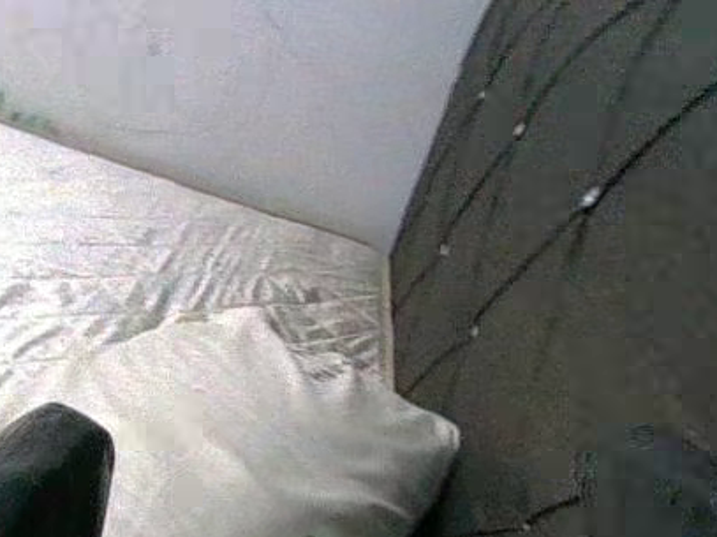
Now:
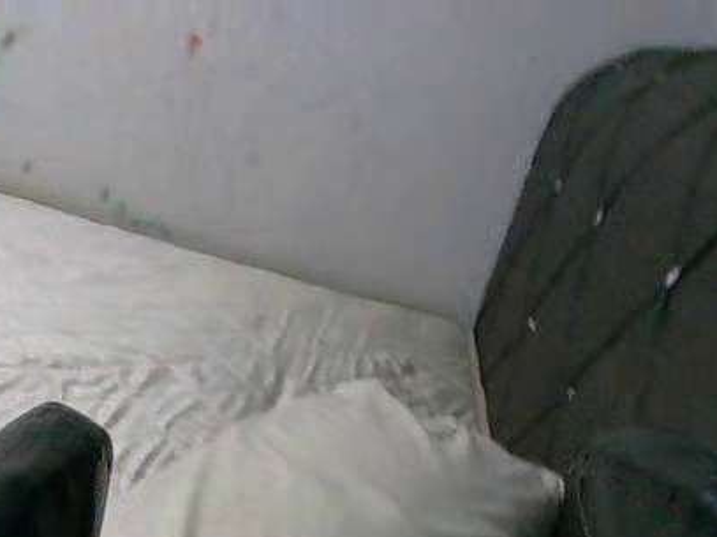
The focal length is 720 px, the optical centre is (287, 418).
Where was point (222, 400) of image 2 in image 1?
[90, 325]
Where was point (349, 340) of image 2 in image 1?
[250, 262]
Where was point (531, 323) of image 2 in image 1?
[443, 249]
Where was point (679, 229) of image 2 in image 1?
[602, 141]
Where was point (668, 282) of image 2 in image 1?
[585, 205]
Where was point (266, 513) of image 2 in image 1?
hidden
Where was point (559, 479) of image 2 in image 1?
[454, 428]
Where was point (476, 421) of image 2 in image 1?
[380, 358]
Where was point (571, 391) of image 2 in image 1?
[477, 328]
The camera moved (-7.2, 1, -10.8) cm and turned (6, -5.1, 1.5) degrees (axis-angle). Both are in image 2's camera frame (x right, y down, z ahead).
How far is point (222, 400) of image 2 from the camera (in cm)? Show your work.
Same point in image 1: (90, 325)
Lens distortion: small
With the camera's turn undone = (90, 325) rotated by (-6, 5.1, -1.5) degrees = (157, 406)
Parallax in x = 157 - 222 = -65 px
Pixels from centre = 157 - 287 = -130 px
Depth = (focal length · move right - pixels from centre · move ahead) / parallax = (720 · (-7.2) - (-130) · (-10.8)) / (-65) = (-5184 - 1404) / (-65) = -6588 / (-65) = 101.4 cm
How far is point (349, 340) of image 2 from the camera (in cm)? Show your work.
Same point in image 1: (250, 262)
Lens distortion: small
With the camera's turn undone = (250, 262) rotated by (-6, 5.1, -1.5) degrees = (311, 340)
Parallax in x = 311 - 349 = -38 px
Pixels from centre = 311 - 287 = 24 px
Depth = (focal length · move right - pixels from centre · move ahead) / parallax = (720 · (-7.2) - 24 · (-10.8)) / (-38) = (-5184 - (-259.2)) / (-38) = -4924.8 / (-38) = 129.6 cm
